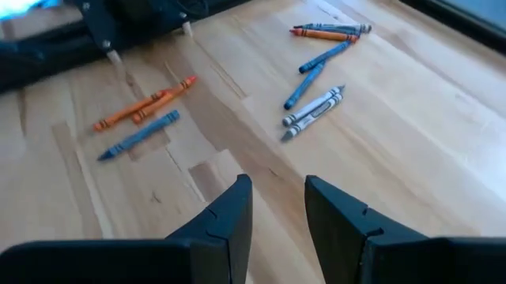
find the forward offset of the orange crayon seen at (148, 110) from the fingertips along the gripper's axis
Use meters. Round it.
0.18
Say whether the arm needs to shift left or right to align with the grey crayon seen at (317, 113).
right
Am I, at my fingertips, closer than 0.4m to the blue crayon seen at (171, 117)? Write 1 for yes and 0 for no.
1
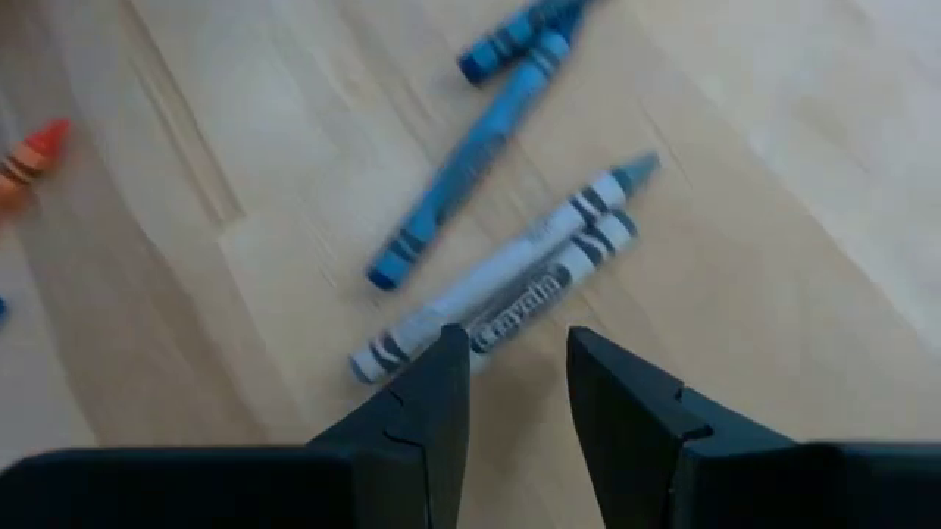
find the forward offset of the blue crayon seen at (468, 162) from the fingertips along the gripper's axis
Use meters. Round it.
0.03
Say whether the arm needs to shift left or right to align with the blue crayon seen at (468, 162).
left
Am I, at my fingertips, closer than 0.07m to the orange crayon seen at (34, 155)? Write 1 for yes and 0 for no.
0
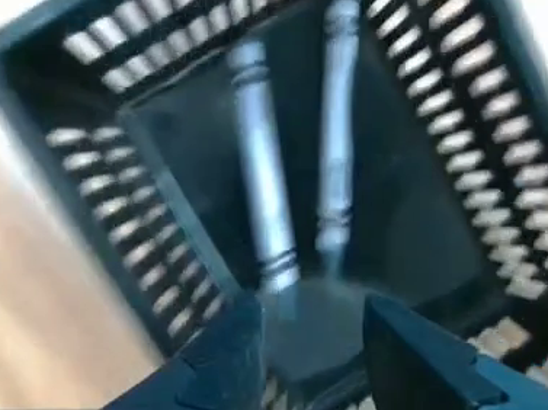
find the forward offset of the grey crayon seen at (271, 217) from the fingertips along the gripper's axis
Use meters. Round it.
0.05
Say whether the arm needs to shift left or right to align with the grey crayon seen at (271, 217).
left
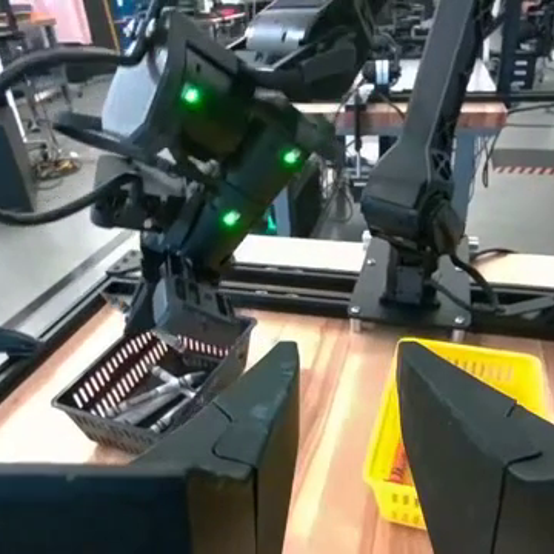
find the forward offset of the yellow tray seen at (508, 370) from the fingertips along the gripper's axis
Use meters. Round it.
0.26
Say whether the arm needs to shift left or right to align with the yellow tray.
right
